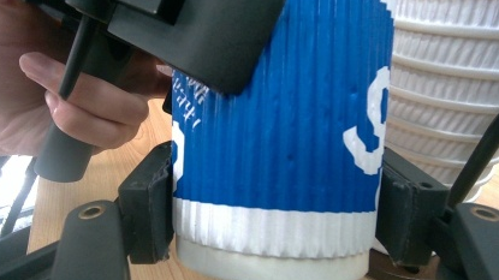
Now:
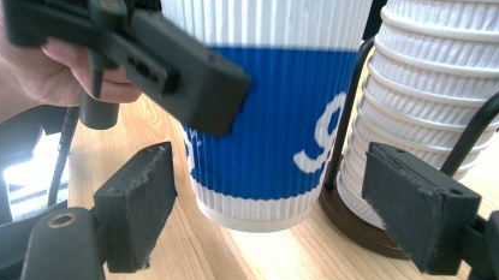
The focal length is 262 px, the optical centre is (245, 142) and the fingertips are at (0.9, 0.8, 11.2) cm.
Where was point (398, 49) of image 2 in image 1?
[402, 52]
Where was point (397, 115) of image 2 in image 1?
[402, 125]
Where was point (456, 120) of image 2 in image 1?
[469, 129]
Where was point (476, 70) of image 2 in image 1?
[491, 71]
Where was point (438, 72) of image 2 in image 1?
[448, 75]
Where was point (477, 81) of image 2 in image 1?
[493, 84]
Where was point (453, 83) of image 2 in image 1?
[466, 87]
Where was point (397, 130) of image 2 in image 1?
[402, 141]
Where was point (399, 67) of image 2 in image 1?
[404, 72]
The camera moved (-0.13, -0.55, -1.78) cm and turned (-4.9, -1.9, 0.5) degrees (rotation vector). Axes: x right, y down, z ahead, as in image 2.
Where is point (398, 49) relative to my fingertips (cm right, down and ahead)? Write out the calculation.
Same point in image 1: (402, 52)
Lens distortion: small
Without the rotation = (402, 52) rotated by (4.9, 1.9, -0.5) degrees = (419, 22)
Parallax in y = 22 − 49 = -27 px
Pixels from centre = 22 − 142 = -120 px
Depth = (focal length × move down − pixels from centre × move ahead) ÷ parallax = (262 × (-0.55) − (-120) × (-1.78)) ÷ (-27) = (-144.1 − 213.6) ÷ (-27) = -357.7 ÷ (-27) = 13.2 cm
Right of the camera ≈ 7.8 cm
Down from the camera ≈ -4.8 cm
Offset = (right, down, depth) − fingertips = (7.8, -4.8, 13.2) − (0.9, 0.8, 11.2) = (6.9, -5.6, 2.0) cm
Between the fingers? no
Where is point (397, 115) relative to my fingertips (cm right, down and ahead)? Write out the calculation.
Same point in image 1: (402, 125)
Lens distortion: small
Without the rotation = (402, 125) rotated by (4.9, 1.9, -0.5) degrees = (415, 100)
Parallax in x = 415 − 397 = 18 px
Pixels from centre = 415 − 245 = 170 px
Depth = (focal length × move right − pixels from centre × move ahead) ÷ parallax = (262 × (-0.13) − 170 × (-1.78)) ÷ 18 = (-34.06 − (-302.6)) ÷ 18 = 268.54 ÷ 18 = 14.9 cm
Right of the camera = (x − centre x) × depth ÷ focal length = (397 − 245) × 14.9 ÷ 262 = 8.6 cm
Down from the camera = (y − centre y) × depth ÷ focal length = (115 − 142) × 14.9 ÷ 262 = -1.5 cm
Offset = (right, down, depth) − fingertips = (8.6, -1.5, 14.9) − (0.9, 0.8, 11.2) = (7.7, -2.3, 3.7) cm
Between the fingers? no
